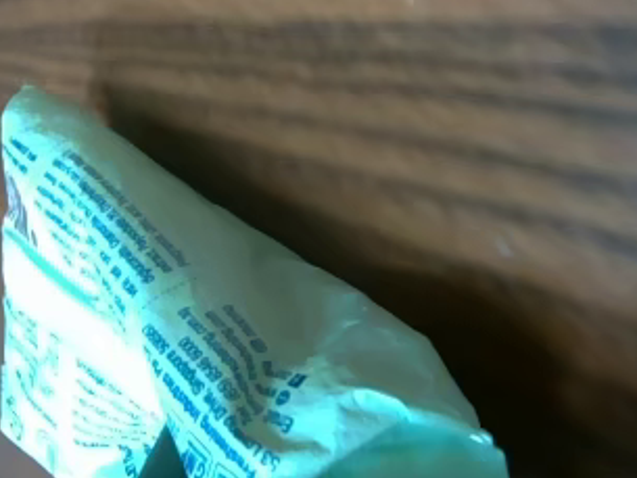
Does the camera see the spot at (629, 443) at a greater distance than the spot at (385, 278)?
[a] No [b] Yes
[a] No
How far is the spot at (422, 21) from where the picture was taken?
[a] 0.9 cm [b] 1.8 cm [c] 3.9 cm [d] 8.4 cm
[d] 8.4 cm
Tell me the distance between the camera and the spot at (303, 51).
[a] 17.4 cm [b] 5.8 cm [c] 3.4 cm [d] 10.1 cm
[d] 10.1 cm
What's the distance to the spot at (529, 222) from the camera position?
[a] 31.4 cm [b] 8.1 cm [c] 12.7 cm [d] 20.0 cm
[b] 8.1 cm
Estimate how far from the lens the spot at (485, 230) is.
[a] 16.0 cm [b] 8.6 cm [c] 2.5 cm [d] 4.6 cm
[b] 8.6 cm
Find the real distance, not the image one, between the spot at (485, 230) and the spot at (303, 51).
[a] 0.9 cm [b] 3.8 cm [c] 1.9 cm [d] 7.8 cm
[b] 3.8 cm
